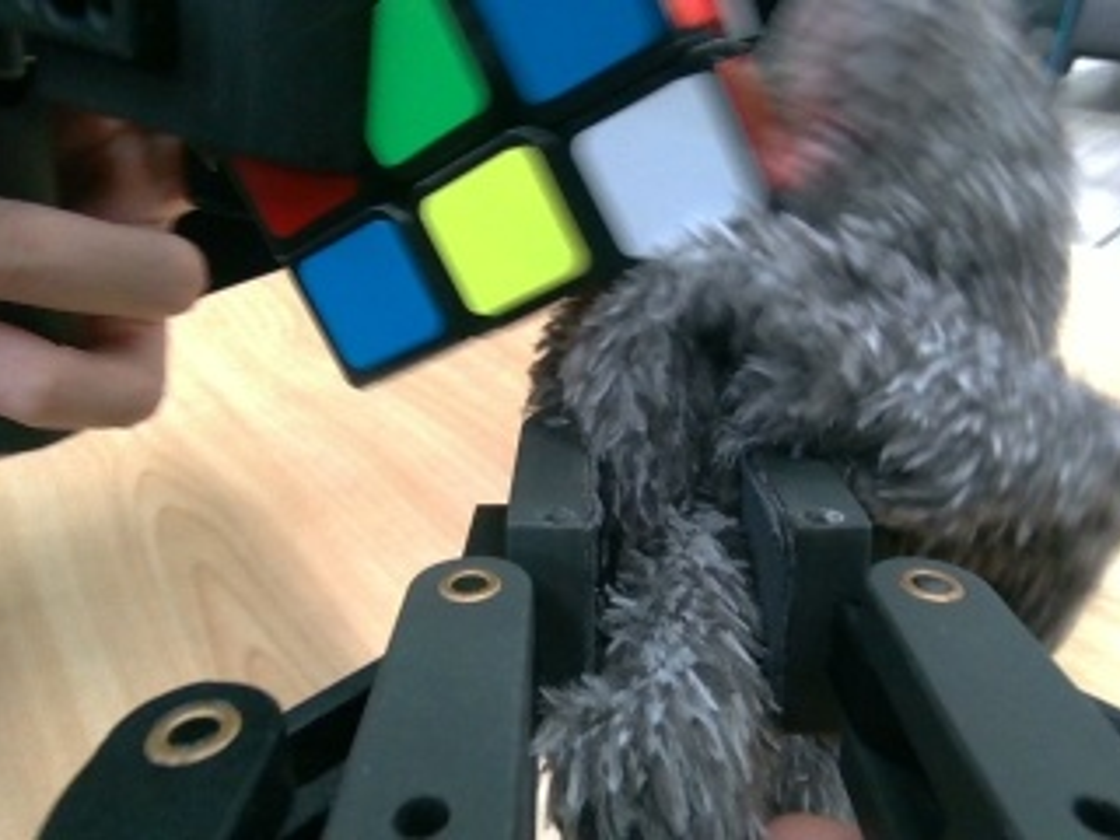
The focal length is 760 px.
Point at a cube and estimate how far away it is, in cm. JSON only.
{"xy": [502, 194], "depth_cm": 8.2}
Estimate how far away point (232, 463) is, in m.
0.31
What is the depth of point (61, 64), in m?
0.08
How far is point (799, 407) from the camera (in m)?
0.09
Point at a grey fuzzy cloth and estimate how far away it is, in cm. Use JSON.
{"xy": [883, 369], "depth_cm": 10.2}
